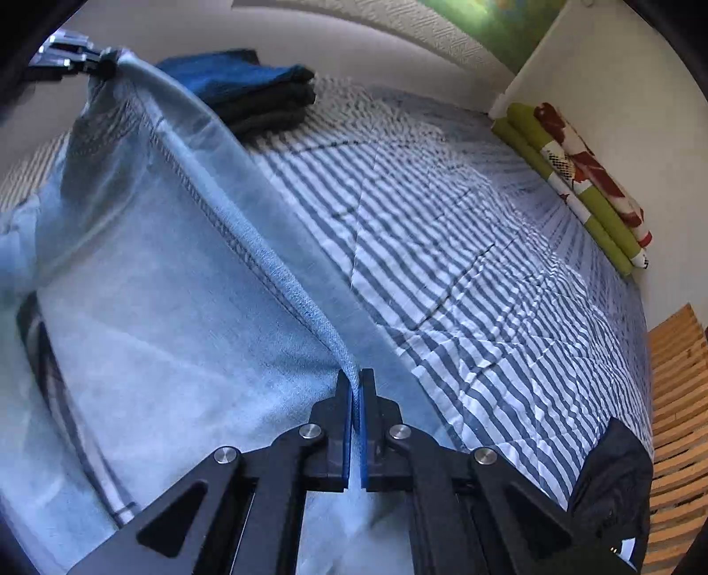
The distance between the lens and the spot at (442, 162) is 422 millimeters.
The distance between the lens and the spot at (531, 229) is 433 millimeters.
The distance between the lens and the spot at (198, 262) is 159 millimeters.
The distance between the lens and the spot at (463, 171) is 439 millimeters.
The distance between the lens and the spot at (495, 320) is 255 millimeters.
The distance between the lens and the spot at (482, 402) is 200 millimeters.
